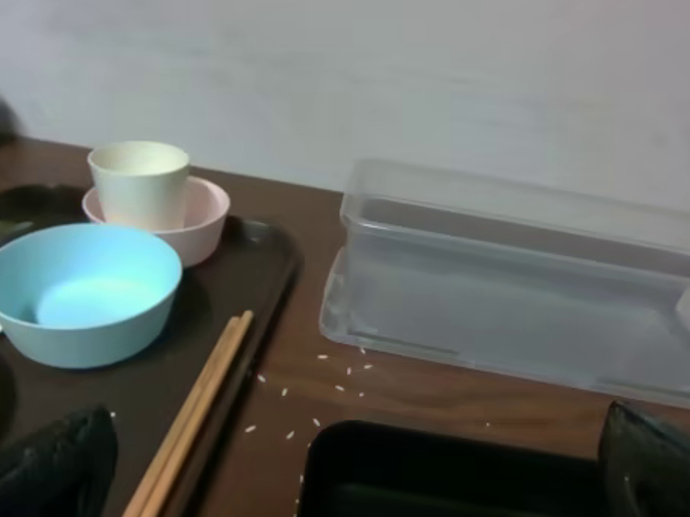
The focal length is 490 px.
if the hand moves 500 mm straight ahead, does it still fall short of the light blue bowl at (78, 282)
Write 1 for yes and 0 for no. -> 0
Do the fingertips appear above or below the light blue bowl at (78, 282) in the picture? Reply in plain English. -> In the picture, the fingertips are below the light blue bowl at (78, 282).
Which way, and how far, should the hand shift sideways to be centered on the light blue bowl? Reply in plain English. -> Estimate: 201 mm left.
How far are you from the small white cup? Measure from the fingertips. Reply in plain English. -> I estimate 336 mm.
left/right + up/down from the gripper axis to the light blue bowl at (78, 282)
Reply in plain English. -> Go 201 mm left and 89 mm down.
